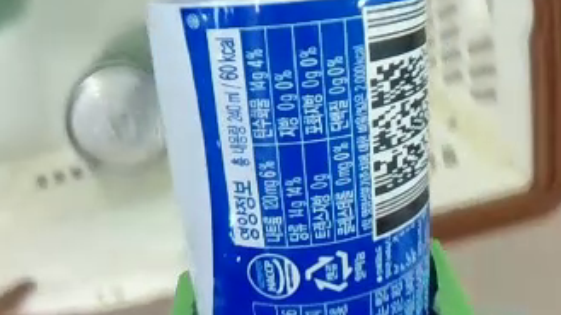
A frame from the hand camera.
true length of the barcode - 4 cm
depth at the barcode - 10 cm
